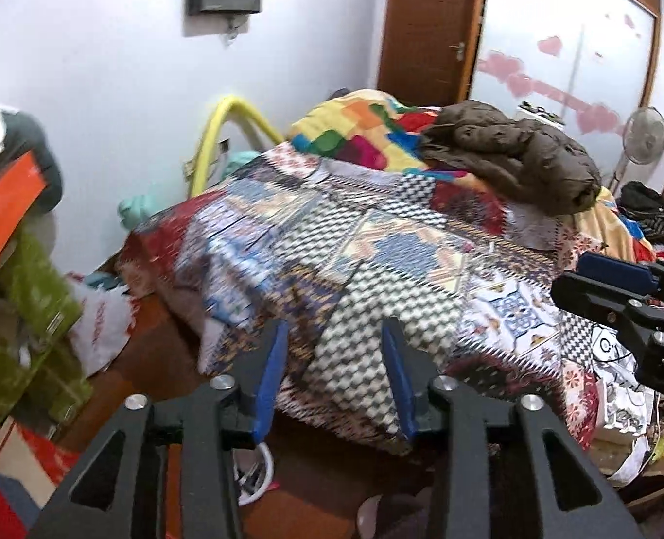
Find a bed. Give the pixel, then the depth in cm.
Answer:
(359, 249), 55.4 cm

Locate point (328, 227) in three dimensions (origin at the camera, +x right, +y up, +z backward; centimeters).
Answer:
(-0.6, 8.4, -59.6)

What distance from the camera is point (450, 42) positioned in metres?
2.018

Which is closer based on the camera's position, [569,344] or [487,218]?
[569,344]

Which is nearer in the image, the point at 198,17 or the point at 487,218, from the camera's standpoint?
the point at 487,218

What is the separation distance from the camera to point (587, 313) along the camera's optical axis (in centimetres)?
10.1

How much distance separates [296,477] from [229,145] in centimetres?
149.5

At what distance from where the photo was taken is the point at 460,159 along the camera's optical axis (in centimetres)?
72.5

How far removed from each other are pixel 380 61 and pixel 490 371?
3.067 meters

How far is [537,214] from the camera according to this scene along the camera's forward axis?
2.058 feet

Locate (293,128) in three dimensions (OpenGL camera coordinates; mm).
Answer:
(-130, 466, -912)

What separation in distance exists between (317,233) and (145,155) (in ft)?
3.012

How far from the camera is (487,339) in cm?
41.4

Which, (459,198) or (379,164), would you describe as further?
(379,164)

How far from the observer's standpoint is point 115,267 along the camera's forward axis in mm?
1037

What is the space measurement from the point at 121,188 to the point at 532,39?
2.659 meters

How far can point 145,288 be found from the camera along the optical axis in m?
0.615

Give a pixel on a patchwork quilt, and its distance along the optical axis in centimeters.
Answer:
(383, 288), 47.8 centimeters

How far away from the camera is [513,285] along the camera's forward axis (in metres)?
0.499

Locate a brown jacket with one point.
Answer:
(515, 152)
